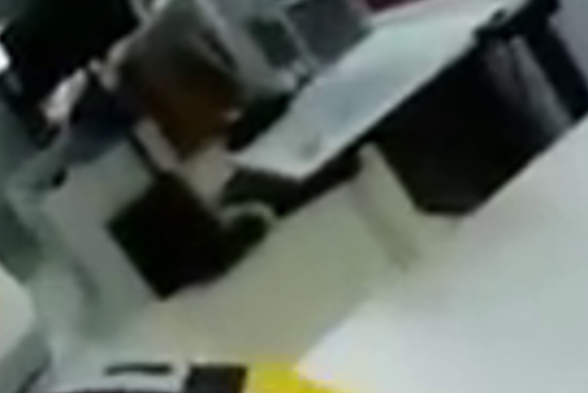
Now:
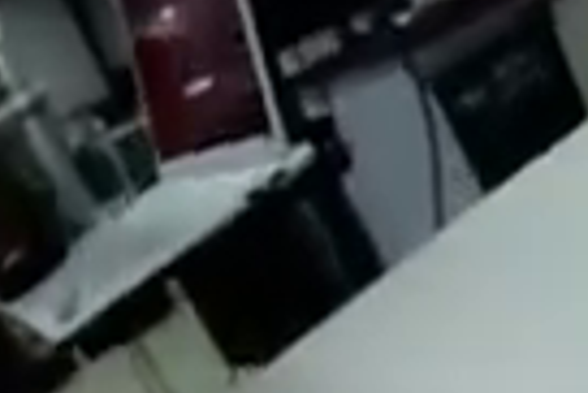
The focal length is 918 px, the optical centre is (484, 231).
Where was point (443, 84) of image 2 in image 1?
out of view
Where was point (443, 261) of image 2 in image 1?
out of view
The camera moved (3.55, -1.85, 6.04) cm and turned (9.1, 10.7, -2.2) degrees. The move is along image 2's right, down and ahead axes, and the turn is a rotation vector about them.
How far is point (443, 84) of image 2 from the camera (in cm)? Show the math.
In image 1: out of view, so can't triangulate
Depth by eye ≈ 231.6 cm
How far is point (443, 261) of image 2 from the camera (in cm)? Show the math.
In image 1: out of view, so can't triangulate
Depth by eye ≈ 72.9 cm
